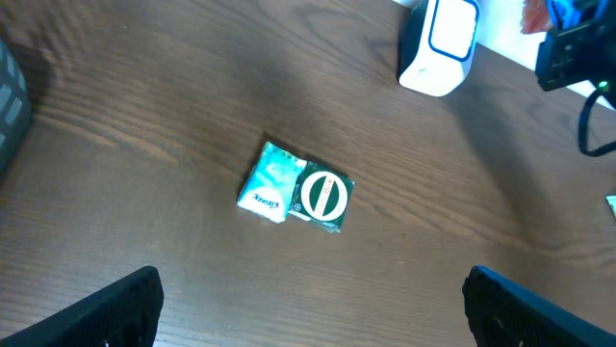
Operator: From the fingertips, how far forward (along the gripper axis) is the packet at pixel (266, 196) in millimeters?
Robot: 213
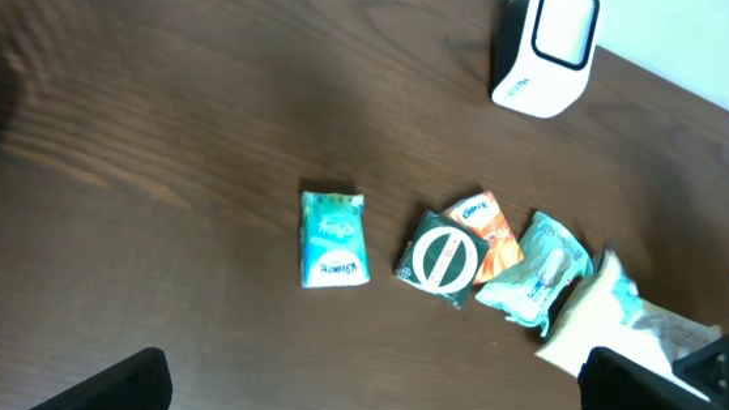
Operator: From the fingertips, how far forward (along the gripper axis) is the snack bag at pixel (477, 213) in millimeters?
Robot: 283
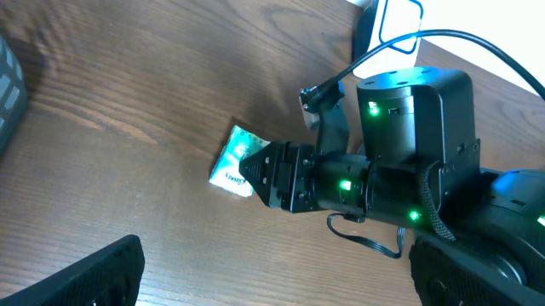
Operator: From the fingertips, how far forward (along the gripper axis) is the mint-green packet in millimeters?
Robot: 238
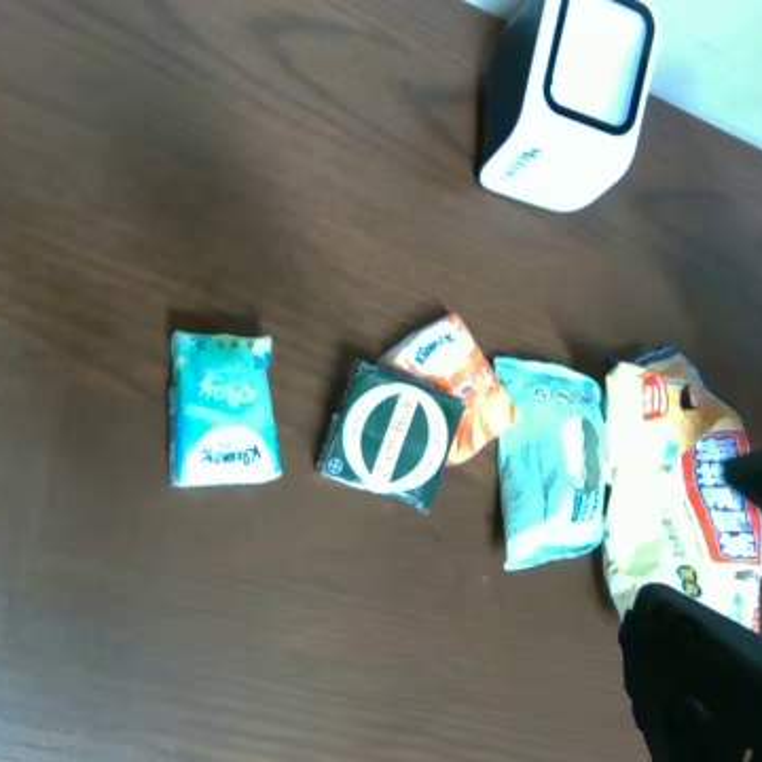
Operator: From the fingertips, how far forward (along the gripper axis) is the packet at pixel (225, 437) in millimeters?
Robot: 214
